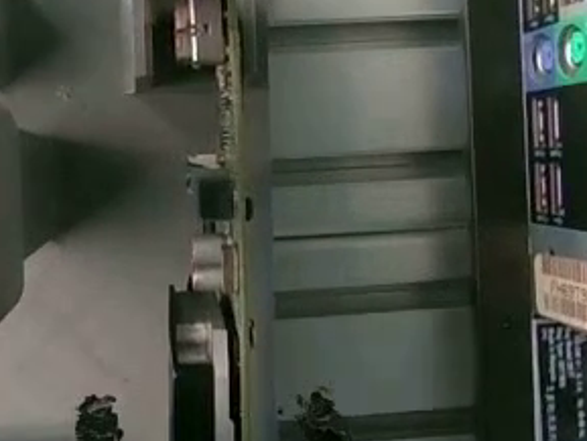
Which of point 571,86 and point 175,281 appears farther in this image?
point 175,281

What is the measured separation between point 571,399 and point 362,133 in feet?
0.32

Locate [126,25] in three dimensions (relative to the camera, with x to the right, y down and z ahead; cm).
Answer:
(-4.8, -5.6, 22.5)

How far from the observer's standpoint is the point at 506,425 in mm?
244

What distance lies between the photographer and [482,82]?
0.766 feet

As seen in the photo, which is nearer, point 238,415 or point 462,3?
point 238,415

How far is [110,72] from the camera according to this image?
227 millimetres

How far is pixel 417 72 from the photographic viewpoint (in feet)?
0.81

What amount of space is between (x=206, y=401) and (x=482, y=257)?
109 mm

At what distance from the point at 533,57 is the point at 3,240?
0.576 feet

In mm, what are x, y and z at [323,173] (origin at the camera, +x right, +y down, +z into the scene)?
(8, -14, 244)

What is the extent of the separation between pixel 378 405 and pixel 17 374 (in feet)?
0.36

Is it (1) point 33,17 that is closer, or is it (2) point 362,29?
(1) point 33,17

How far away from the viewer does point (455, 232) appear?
0.25 m

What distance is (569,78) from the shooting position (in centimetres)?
21.3

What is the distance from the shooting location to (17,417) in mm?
228

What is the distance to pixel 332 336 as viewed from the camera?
24.8 cm

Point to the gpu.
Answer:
[214, 285]
